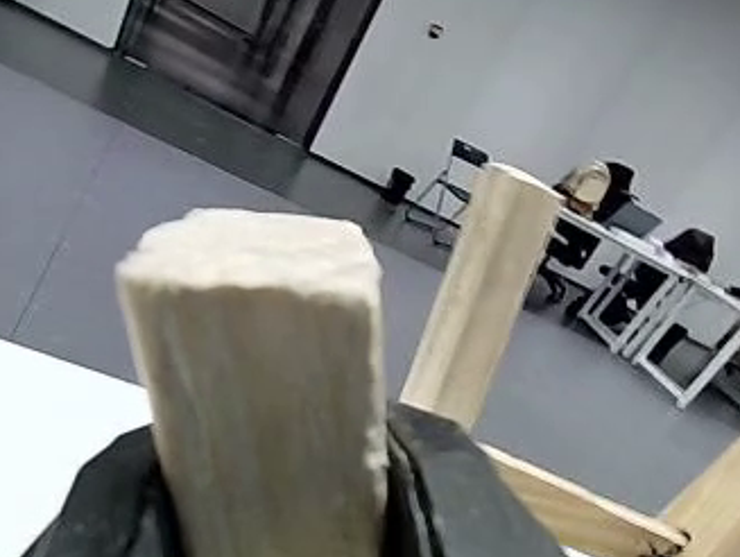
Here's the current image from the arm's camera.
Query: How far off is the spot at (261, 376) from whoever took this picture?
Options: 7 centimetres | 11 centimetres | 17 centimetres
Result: 7 centimetres
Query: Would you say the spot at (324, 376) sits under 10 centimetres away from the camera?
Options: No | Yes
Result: Yes
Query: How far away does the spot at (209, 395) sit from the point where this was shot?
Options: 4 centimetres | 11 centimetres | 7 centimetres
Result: 7 centimetres
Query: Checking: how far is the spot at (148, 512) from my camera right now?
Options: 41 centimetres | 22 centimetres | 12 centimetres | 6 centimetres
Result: 6 centimetres
